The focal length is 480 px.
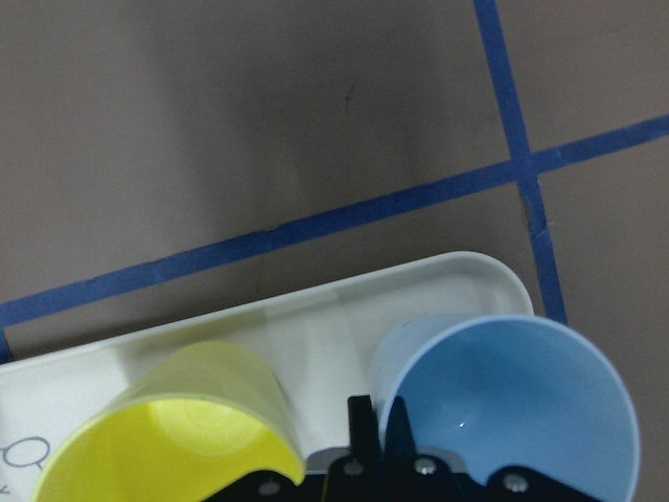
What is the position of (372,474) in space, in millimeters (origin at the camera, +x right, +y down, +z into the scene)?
(8, 51, 112)

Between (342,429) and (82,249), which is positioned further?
(342,429)

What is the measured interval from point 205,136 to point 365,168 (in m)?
0.070

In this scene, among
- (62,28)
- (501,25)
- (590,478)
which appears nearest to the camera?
(590,478)

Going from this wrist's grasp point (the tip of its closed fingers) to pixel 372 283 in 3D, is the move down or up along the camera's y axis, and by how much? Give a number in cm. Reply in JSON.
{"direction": "up", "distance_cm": 4.4}

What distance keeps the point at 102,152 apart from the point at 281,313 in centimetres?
10.1

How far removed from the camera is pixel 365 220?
21.8 cm

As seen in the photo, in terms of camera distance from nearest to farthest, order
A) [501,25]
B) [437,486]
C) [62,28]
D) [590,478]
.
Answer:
1. [437,486]
2. [590,478]
3. [62,28]
4. [501,25]

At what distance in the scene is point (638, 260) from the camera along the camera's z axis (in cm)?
23.8

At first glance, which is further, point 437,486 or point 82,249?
point 82,249

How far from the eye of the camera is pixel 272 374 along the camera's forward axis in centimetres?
21.4

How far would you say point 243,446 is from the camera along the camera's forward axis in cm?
21.1

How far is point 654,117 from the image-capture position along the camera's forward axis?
0.757 feet

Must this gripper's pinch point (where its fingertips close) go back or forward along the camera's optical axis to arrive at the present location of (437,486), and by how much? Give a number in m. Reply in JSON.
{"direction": "back", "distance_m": 0.054}

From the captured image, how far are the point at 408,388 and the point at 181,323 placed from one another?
10.2 cm

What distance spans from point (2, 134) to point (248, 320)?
0.125m

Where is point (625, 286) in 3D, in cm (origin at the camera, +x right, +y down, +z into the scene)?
(14.2, 1.6, 23.8)

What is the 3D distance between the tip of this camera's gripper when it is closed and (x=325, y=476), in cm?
5.0

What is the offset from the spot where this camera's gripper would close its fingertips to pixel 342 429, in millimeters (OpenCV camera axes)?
(-10, 24, 65)

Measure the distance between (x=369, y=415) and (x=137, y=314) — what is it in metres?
0.118

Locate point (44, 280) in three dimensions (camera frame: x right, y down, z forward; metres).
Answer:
(-0.123, 0.012, 0.202)

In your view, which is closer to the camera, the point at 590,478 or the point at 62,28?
the point at 590,478

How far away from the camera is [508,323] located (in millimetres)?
180

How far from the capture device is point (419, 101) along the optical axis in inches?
8.47

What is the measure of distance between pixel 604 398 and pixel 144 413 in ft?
0.574

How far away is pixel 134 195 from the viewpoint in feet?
0.668

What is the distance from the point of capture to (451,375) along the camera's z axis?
0.698 feet
